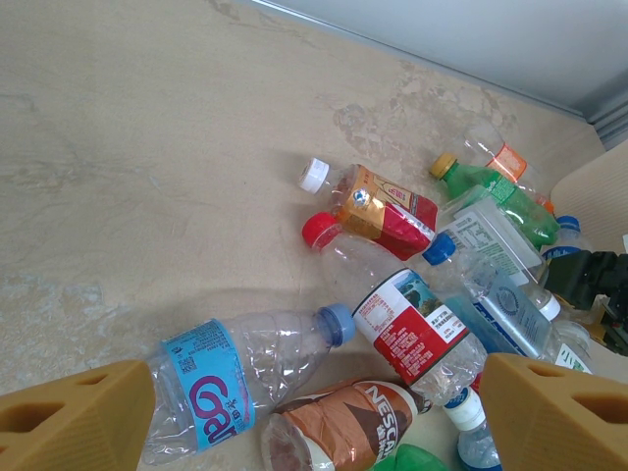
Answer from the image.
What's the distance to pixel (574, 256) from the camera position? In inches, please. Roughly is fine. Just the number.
16

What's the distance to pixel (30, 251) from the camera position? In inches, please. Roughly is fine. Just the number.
10

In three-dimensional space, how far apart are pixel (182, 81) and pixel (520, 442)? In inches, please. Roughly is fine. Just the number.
15

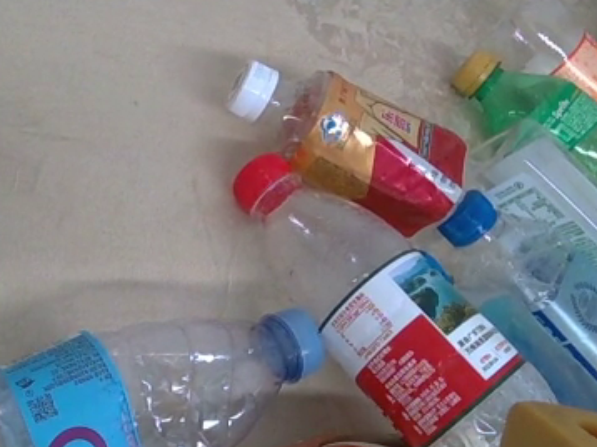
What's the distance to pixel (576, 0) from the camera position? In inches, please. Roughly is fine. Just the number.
25

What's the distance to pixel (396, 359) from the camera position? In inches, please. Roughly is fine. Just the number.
11

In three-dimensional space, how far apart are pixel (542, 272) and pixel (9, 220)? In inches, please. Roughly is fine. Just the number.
11

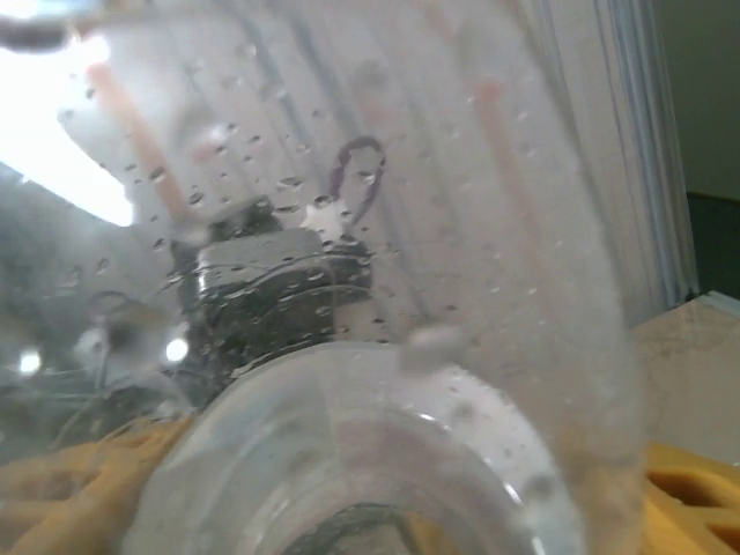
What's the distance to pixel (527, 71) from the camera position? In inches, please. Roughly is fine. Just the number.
28

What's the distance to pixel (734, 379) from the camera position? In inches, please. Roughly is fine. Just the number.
25

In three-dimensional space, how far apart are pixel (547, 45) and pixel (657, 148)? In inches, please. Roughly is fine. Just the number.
10

